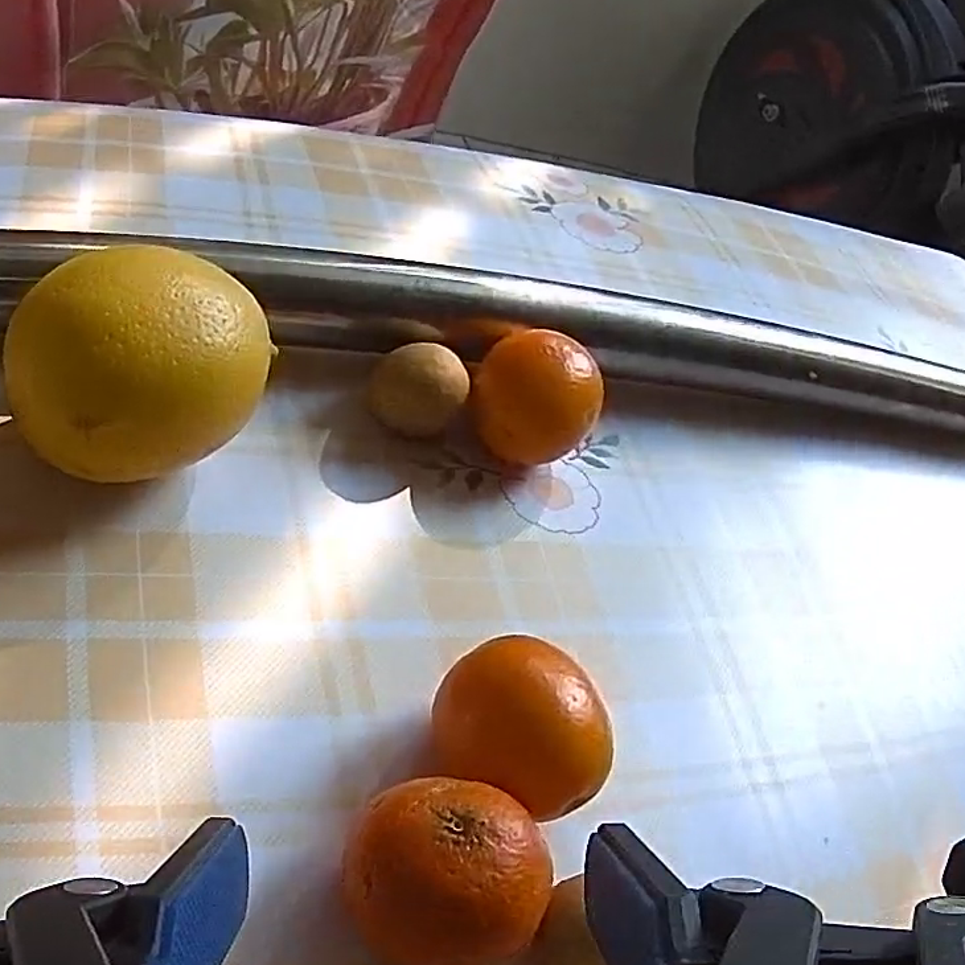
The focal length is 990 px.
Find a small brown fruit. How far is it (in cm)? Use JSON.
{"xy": [421, 389], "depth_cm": 24.8}
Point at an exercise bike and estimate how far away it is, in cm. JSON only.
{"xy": [896, 72], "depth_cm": 91.2}
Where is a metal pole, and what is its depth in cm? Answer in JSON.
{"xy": [698, 336], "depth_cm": 29.6}
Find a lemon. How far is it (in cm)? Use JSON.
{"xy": [136, 362], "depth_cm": 19.1}
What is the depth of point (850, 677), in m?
0.266
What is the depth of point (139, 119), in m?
0.325
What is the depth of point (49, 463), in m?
0.205
